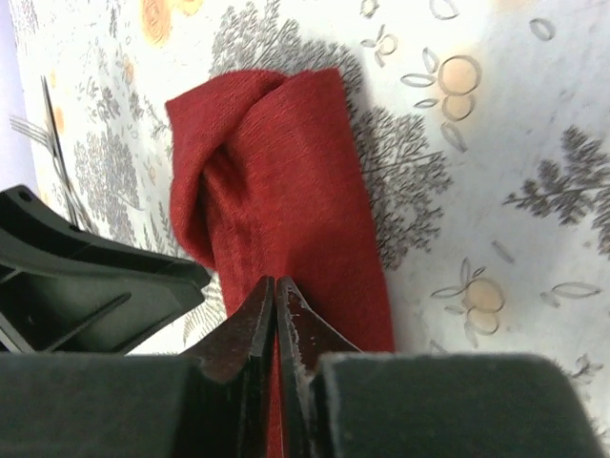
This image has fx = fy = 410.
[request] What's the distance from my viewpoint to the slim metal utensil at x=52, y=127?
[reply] 409 mm.
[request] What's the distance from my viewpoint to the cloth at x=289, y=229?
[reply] 144 mm.
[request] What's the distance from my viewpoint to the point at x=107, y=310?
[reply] 187 mm.
